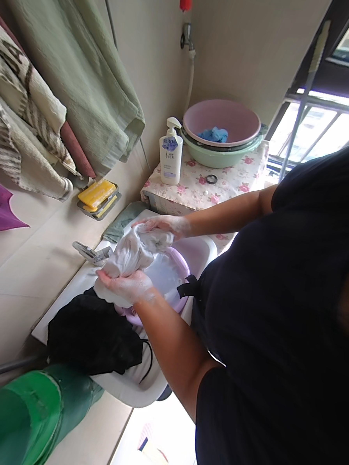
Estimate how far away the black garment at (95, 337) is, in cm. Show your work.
Edge pixels: (47, 340), (143, 340)
True size: about 34.5 cm
Apparent size = 143 - 47 = 96 px
Focal length: about 160 px
Depth = focal length * true size / apparent size = 160 * 34.5 / 96 = 57.5 cm
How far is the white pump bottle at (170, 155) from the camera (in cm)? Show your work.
Edge pixels: (173, 117), (167, 184)
True size: about 27.6 cm
Apparent size = sqrt((173 - 167)^2 + (184 - 117)^2) = 67 px
Depth = focal length * true size / apparent size = 160 * 27.6 / 67 = 65.9 cm
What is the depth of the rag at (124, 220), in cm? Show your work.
Edge pixels: (142, 201), (106, 240)
True size: about 25.6 cm
Apparent size = sqrt((142 - 106)^2 + (240 - 201)^2) = 53 px
Depth = focal length * true size / apparent size = 160 * 25.6 / 53 = 77.3 cm
